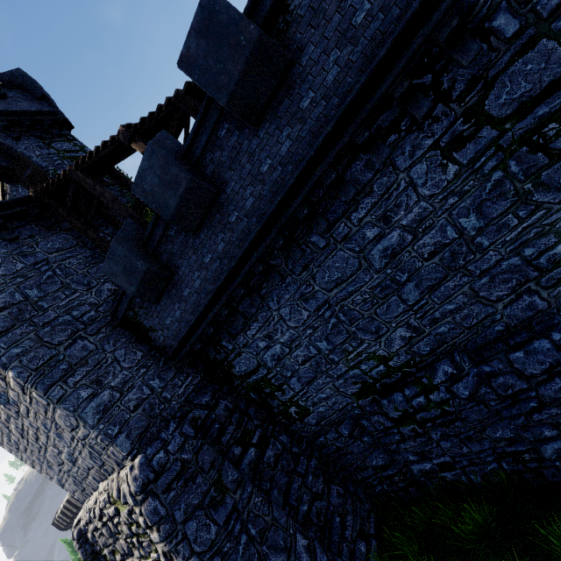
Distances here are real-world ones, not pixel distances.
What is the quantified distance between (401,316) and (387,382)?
2.43 m

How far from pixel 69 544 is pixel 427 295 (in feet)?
215

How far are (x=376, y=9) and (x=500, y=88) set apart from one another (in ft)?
8.65

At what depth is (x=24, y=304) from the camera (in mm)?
8852

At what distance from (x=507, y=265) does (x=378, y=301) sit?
292 centimetres

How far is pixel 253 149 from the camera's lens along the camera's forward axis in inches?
244

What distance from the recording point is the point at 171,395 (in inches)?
376

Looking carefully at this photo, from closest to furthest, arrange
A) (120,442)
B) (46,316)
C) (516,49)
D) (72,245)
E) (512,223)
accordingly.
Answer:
(516,49)
(512,223)
(120,442)
(46,316)
(72,245)

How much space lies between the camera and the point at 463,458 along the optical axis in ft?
26.3

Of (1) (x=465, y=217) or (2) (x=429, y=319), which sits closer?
(1) (x=465, y=217)

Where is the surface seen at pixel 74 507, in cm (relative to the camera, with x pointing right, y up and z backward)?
(-1665, -1828, -2262)

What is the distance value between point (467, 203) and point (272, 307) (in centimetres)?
553

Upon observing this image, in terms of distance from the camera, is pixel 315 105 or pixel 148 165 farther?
pixel 148 165

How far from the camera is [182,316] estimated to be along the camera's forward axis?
905cm

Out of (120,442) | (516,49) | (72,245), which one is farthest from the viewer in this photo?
(72,245)

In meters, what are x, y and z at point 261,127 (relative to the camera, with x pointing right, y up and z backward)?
(-0.40, 3.25, -5.96)

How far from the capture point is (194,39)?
515 centimetres

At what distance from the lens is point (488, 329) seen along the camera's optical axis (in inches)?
277

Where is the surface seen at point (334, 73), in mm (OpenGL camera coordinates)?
(1003, 3857, -5219)

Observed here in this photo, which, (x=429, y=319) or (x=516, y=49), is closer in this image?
(x=516, y=49)

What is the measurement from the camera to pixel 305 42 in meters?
5.14

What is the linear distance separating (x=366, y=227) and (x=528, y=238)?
3306 millimetres

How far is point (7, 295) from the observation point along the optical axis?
873cm
